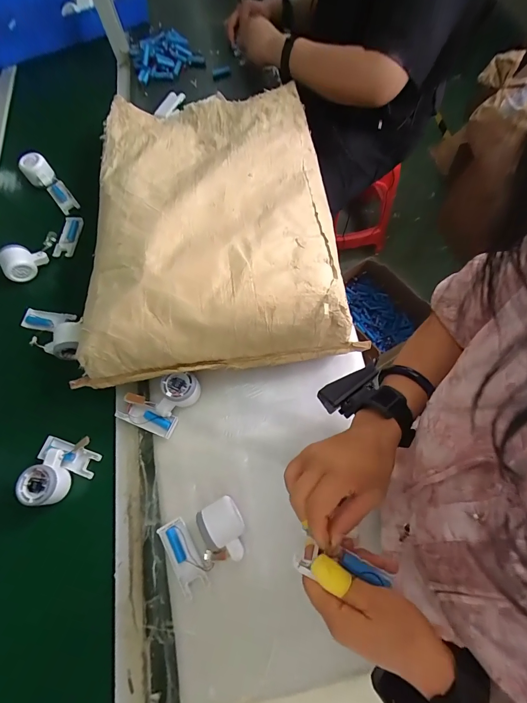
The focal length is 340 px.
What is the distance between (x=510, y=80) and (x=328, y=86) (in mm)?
937

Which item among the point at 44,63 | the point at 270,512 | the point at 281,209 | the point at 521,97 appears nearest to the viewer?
the point at 270,512

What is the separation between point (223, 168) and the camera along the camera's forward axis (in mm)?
641

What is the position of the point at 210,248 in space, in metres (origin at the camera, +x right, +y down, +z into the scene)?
(-0.087, -0.171, 0.563)

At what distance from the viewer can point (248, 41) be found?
873mm

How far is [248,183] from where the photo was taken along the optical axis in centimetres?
64.0

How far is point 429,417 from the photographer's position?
0.312 m

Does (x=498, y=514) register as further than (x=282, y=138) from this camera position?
No

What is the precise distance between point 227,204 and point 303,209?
0.141m

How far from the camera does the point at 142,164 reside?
25.46 inches

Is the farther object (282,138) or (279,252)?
(282,138)

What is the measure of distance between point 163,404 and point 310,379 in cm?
25.7

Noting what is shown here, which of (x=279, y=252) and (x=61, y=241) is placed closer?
(x=279, y=252)

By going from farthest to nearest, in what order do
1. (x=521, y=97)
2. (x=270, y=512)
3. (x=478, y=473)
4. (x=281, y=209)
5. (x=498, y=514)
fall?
1. (x=521, y=97)
2. (x=281, y=209)
3. (x=270, y=512)
4. (x=478, y=473)
5. (x=498, y=514)

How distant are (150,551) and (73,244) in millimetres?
619

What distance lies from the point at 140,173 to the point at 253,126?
0.255 metres

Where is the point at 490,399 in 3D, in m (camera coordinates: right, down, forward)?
(0.173, 0.036, 0.260)

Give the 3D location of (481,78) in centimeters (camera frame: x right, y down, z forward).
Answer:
(86.9, -108.8, 136.3)

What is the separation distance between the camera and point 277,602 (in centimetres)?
49.4

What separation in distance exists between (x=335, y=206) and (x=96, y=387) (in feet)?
2.962

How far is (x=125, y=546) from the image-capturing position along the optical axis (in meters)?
0.523

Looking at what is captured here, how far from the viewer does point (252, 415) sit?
23.52 inches

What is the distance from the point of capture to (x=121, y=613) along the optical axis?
0.487 meters
